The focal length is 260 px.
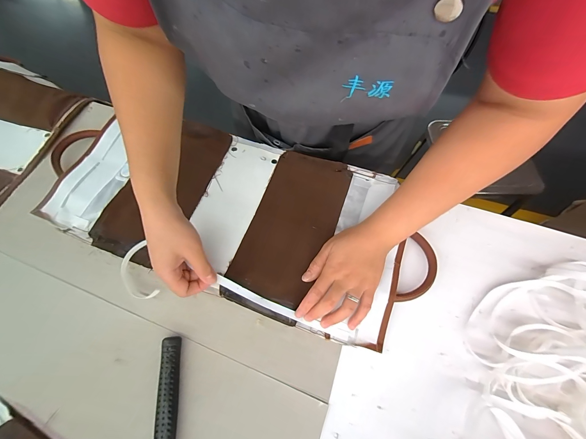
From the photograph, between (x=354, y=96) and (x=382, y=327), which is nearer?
(x=354, y=96)

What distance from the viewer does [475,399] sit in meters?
0.287

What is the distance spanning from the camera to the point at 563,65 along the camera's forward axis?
0.184m

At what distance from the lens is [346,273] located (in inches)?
12.31

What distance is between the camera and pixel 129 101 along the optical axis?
0.920 feet

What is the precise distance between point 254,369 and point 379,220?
23.2 centimetres

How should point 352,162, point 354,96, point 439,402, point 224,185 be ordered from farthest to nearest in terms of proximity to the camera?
point 352,162 → point 224,185 → point 439,402 → point 354,96

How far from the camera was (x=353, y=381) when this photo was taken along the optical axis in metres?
0.300

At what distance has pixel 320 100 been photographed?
0.224 metres

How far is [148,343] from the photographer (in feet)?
1.052

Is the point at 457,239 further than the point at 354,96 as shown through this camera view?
Yes

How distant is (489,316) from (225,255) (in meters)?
0.349

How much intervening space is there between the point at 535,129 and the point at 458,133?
0.194 feet

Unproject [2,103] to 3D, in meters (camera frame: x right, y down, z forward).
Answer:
(-0.545, -0.217, 0.487)

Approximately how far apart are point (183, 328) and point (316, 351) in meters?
0.170

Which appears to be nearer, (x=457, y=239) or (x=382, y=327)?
(x=382, y=327)

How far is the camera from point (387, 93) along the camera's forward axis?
0.202 metres

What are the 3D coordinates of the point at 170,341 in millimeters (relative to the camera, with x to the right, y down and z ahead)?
(-144, 144, 306)

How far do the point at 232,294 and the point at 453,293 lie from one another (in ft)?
0.965

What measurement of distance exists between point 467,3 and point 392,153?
377mm

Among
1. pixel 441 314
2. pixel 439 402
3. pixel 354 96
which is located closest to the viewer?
pixel 354 96

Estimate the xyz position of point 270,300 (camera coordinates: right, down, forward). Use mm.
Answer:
(-28, 105, 335)

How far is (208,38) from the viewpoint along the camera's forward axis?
202 mm
